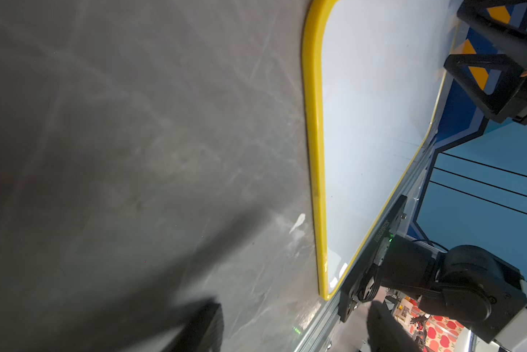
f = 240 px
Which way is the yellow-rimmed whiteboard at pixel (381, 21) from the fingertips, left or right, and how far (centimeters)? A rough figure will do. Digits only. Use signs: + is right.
4

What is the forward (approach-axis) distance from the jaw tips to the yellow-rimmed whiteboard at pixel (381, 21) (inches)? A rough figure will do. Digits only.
3

